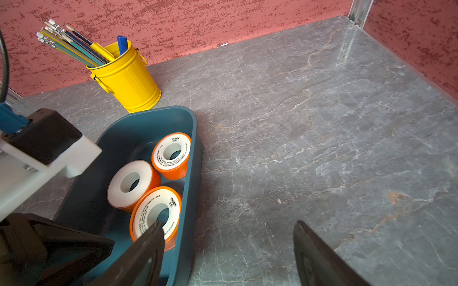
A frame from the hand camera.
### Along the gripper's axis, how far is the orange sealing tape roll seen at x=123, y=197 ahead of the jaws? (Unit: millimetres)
about 106 millimeters

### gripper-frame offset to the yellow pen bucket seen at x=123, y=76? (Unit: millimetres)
204 millimeters left, 51 millimeters up and 269 millimeters forward

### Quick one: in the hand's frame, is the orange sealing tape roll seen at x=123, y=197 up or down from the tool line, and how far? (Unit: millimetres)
81 millimeters down

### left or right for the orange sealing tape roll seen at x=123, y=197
left

